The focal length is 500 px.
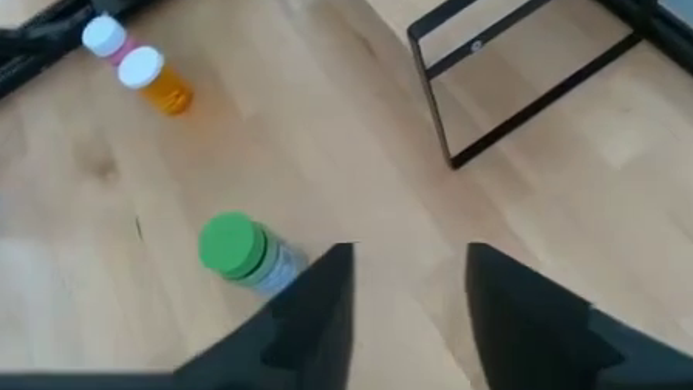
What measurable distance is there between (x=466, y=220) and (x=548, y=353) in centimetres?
34.6

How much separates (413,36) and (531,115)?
0.195m

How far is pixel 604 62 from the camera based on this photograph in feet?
1.352

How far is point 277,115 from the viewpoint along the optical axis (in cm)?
50.0

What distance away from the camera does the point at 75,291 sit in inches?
19.59

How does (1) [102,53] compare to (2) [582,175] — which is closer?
(2) [582,175]

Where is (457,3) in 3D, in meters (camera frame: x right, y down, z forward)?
(0.060, -0.103, 0.262)

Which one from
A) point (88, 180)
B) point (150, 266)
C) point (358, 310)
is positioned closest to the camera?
point (358, 310)

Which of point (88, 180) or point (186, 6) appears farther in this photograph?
point (186, 6)

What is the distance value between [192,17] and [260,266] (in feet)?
1.214

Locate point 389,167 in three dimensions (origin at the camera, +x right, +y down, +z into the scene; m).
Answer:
(0.038, -0.024, 0.441)

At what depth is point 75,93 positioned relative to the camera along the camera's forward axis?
0.603m

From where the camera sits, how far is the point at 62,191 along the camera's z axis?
55.2 cm

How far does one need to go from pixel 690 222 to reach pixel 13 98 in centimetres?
74.2

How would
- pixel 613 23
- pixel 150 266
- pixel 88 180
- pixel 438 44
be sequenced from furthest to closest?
pixel 88 180
pixel 150 266
pixel 613 23
pixel 438 44

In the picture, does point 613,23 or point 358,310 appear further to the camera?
point 613,23

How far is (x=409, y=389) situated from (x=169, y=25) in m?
0.488

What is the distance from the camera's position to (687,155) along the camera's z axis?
14.43 inches

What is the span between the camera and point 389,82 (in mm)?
473

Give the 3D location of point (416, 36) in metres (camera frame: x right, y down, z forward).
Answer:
(0.038, -0.086, 0.263)

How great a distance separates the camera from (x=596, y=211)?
374 millimetres

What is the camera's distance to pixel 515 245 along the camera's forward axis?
38.4cm

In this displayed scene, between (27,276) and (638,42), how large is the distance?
0.626 meters
